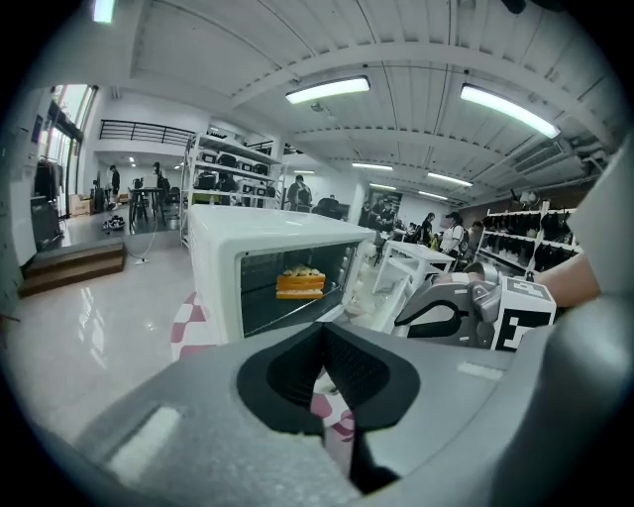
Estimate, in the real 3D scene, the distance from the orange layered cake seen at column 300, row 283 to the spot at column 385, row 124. 3.41 m
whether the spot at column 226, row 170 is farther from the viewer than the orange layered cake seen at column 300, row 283 yes
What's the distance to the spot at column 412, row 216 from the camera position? 4.43 m
